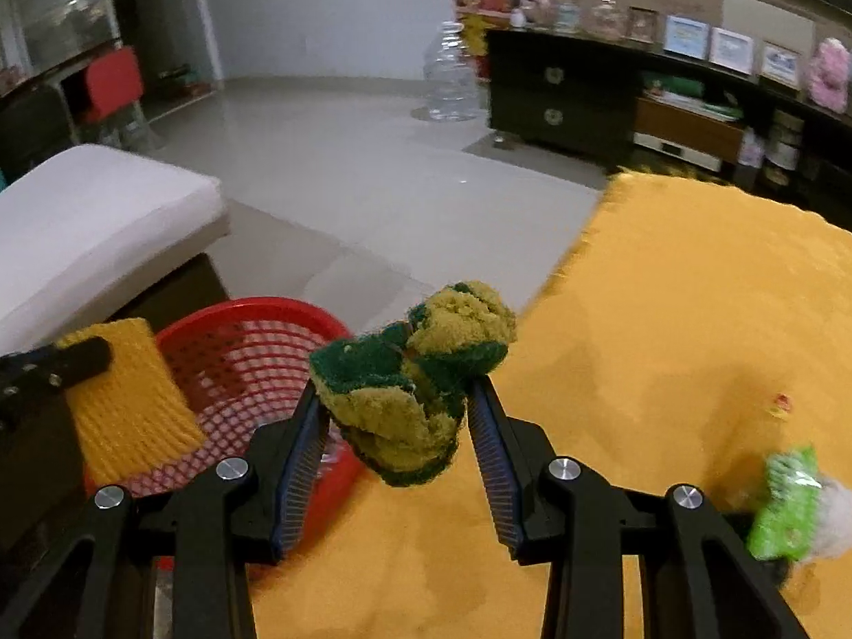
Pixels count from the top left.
Find the crumpled green-and-yellow scouring sponge. Give the pixel, then the depth in meters.
Answer: x=413, y=385, 0.10 metres
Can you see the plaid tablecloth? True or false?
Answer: false
Find a yellow cloth. Give the pixel, then the depth in meters.
Answer: x=712, y=330, 0.25 metres
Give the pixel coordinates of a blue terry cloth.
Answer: I don't see any blue terry cloth in this image.
